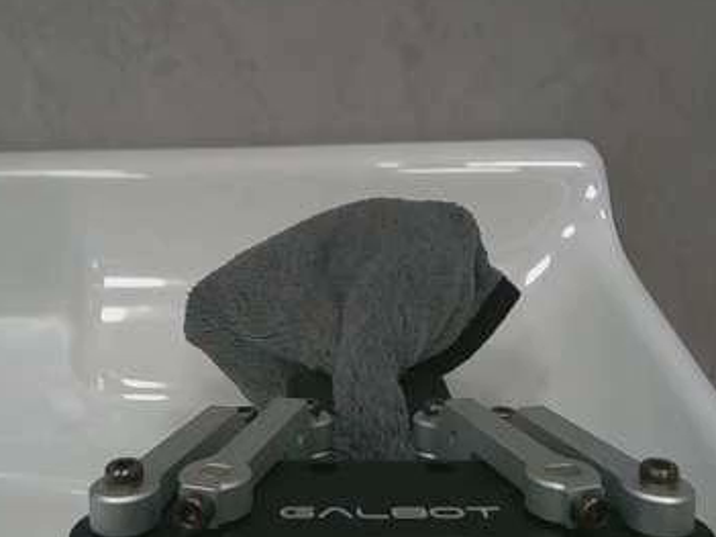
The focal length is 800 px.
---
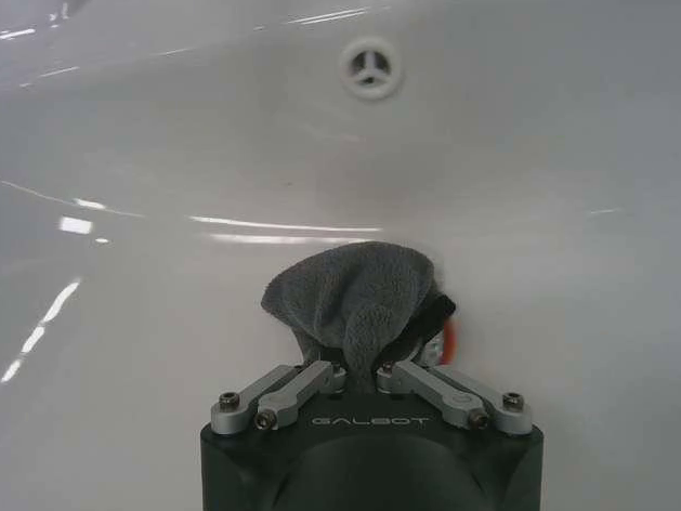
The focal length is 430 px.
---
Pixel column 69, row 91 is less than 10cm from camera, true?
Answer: No
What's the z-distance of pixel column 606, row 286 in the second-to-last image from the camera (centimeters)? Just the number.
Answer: 29.7
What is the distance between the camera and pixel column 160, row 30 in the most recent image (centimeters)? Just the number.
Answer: 22.8
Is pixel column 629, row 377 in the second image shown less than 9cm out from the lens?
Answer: No
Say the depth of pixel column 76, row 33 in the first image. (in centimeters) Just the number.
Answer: 31.7
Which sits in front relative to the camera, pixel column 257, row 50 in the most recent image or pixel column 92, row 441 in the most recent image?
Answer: pixel column 257, row 50 in the most recent image
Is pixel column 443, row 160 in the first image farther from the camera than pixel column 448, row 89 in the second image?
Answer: Yes
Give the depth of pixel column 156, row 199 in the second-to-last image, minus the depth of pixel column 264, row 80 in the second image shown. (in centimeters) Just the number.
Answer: 10.8
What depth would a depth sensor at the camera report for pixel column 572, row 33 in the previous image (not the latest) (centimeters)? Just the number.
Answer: 32.9
